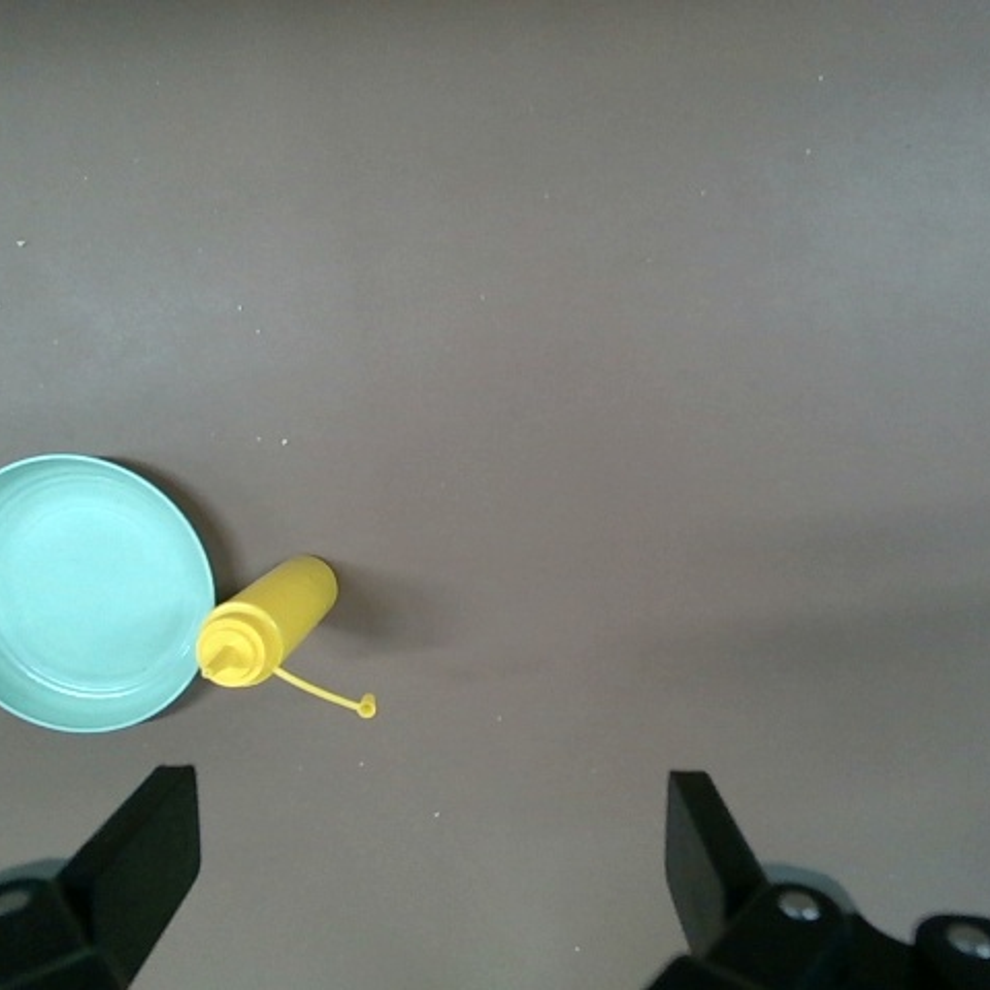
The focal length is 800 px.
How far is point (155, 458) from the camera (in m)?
0.559
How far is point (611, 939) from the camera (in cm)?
60.2
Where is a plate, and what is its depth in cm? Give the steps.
Location: (73, 582)
Endpoints: (38, 722), (104, 460)
Size in the image = √((104 - 38)² + (722 - 460)²) = 270 px
Actual size ≈ 19.7 cm
Distance = focal length · actual size / size in the image = 800 · 19.7 / 270 = 58.4 cm
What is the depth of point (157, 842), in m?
0.131
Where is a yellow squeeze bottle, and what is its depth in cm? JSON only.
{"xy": [262, 623], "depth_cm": 42.9}
